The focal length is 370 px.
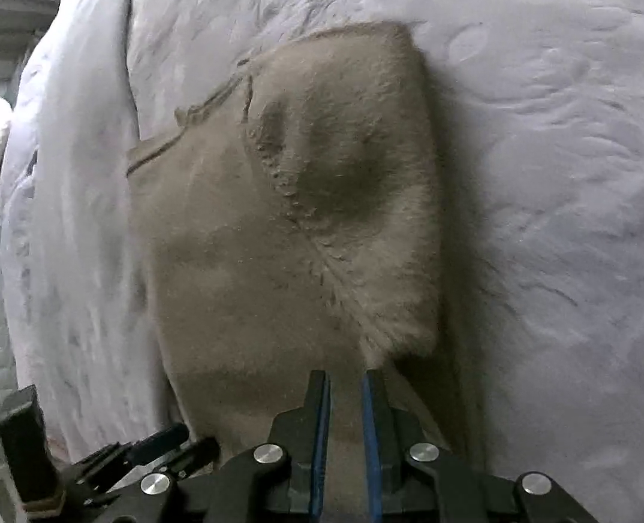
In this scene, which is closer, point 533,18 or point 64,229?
point 533,18

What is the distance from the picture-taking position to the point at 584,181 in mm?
112

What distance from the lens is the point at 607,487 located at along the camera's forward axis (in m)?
0.096

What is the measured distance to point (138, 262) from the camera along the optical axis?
1.100 ft

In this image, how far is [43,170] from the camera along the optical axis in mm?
531

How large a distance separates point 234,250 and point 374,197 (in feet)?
0.281

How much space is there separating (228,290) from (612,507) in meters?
0.222

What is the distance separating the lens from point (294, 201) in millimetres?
166

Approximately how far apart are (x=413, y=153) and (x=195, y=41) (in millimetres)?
275

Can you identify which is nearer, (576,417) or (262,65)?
(576,417)

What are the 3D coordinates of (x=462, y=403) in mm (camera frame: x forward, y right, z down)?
(142, 60, 61)

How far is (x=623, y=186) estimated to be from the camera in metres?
0.101

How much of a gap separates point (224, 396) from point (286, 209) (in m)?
0.117

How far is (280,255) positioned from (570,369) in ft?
0.452

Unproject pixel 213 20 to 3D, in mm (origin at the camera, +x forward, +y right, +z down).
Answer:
(272, -102, -220)

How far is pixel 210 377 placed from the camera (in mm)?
208

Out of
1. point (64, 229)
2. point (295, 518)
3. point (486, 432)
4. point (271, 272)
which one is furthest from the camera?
point (64, 229)

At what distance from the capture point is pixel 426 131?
0.453 ft

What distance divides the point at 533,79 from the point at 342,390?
16.5 centimetres

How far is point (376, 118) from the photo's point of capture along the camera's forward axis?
14.2 centimetres

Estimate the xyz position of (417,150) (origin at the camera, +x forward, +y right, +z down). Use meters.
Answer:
(0.136, 0.037, -0.044)

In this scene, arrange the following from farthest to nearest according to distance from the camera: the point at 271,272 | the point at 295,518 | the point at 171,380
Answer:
the point at 171,380 → the point at 271,272 → the point at 295,518

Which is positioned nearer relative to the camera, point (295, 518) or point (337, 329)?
point (295, 518)
